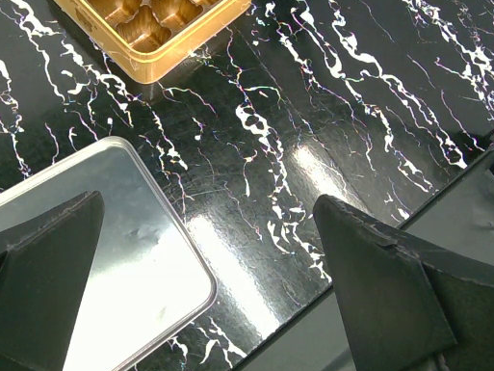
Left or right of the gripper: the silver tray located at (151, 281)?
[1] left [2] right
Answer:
1
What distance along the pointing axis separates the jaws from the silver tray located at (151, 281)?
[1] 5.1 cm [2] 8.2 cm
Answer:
1
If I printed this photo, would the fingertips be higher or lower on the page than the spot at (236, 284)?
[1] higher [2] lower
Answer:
1
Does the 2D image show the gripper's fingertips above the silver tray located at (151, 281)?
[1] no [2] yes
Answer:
2
